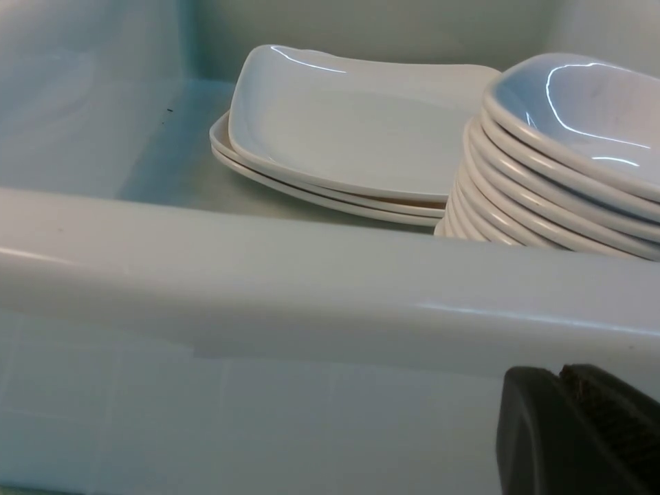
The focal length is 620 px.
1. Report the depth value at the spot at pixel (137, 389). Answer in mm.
It's 186 millimeters away.
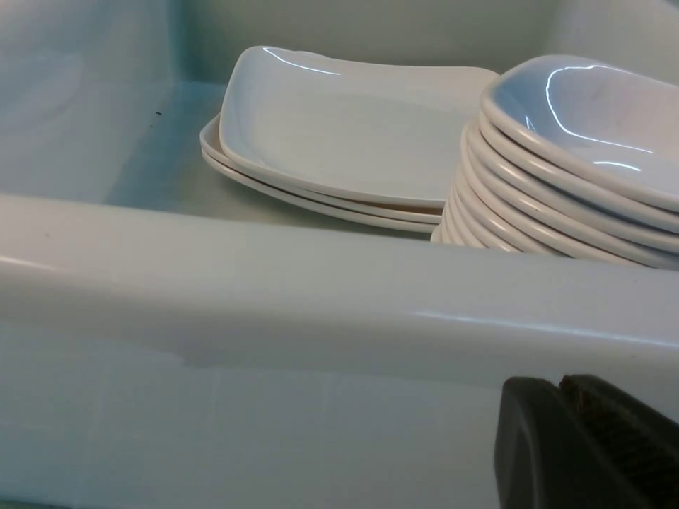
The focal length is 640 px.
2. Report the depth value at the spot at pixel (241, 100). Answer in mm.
It's 498 millimeters away.
